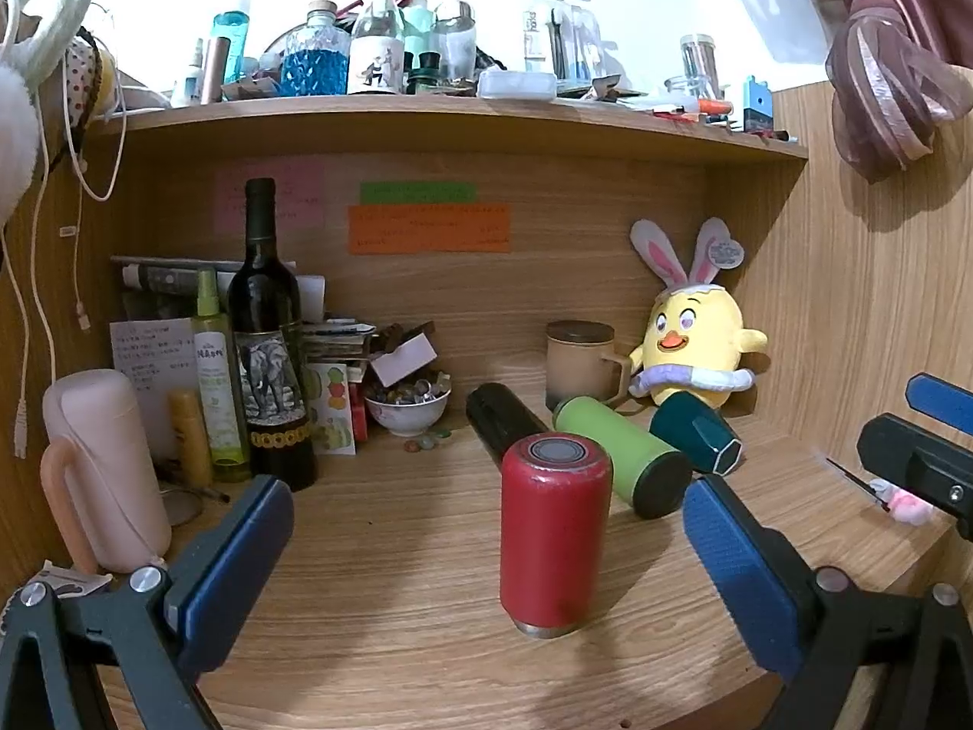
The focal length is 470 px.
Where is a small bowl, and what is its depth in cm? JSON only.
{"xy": [402, 418], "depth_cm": 52.9}
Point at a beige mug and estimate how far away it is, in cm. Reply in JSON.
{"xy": [581, 356], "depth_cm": 57.9}
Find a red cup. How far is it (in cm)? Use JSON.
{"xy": [555, 477], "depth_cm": 22.5}
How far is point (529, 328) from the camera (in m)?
0.66
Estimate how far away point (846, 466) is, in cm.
42.7
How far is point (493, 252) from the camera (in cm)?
61.6
